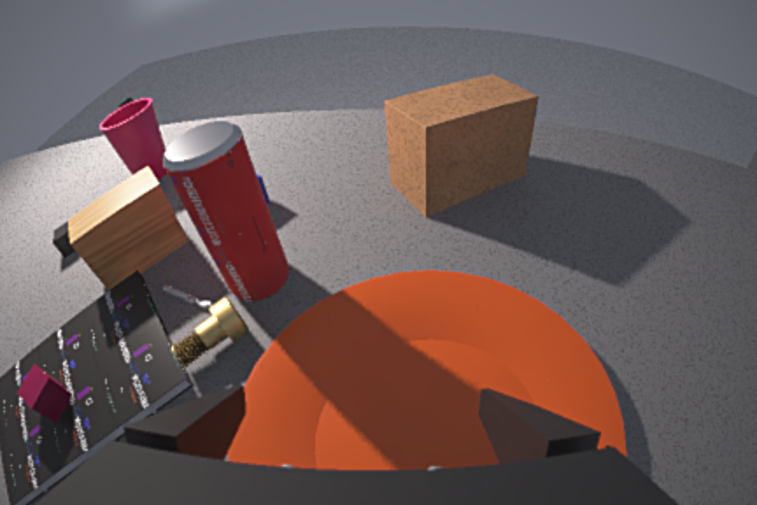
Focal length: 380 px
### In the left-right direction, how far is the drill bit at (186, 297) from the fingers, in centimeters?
14.8 cm to the left

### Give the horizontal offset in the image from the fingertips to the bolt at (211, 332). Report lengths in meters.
0.107 m to the left

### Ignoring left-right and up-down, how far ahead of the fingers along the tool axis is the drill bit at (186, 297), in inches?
6.0 in

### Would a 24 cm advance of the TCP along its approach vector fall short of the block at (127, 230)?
No

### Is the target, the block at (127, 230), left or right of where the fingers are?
Left

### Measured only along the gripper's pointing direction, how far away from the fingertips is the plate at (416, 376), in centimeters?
8.9 cm

